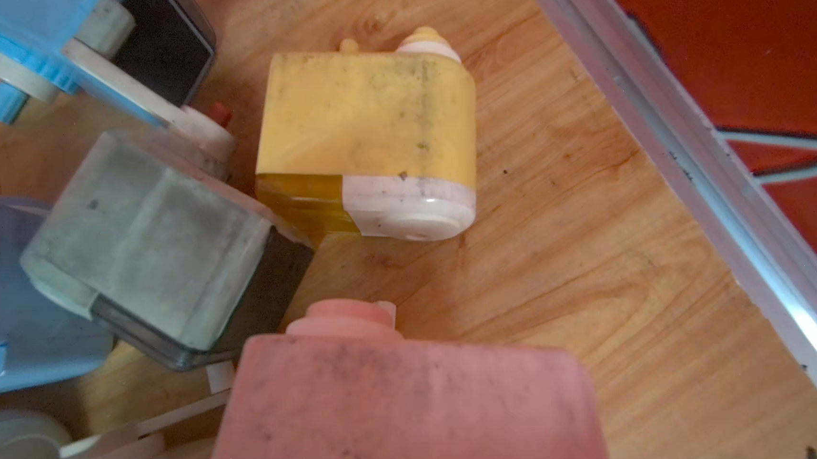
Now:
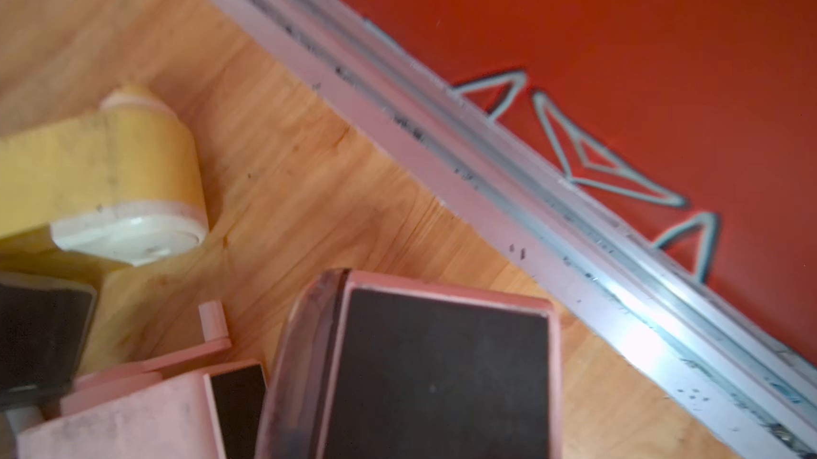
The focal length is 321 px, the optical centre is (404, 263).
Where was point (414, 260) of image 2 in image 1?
[687, 340]
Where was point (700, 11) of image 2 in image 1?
out of view
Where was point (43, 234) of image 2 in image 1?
[328, 185]
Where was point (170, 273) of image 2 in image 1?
[394, 255]
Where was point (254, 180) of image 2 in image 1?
[510, 178]
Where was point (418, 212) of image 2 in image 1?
[705, 284]
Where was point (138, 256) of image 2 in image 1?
[388, 232]
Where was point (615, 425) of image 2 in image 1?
out of view
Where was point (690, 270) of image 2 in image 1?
out of view
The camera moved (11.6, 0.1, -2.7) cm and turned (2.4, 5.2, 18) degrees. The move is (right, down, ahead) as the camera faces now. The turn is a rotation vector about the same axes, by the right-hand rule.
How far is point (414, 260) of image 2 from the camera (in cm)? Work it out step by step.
In image 1: (687, 340)
Lens distortion: small
Without the rotation = (687, 340) rotated by (-2.4, -5.2, -18) degrees = (651, 267)
Disparity in x = 651 - 414 = 237 px
Pixels from centre = 651 - 404 = 247 px
Depth = (focal length · move right - pixels from centre · move ahead) / disparity = (321 · 11.6 - 247 · (-2.7)) / 237 = (3723.6 - (-666.9)) / 237 = 4390.5 / 237 = 18.5 cm
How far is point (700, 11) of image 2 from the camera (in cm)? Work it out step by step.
In image 1: out of view, so can't triangulate
Depth ≈ 20.3 cm
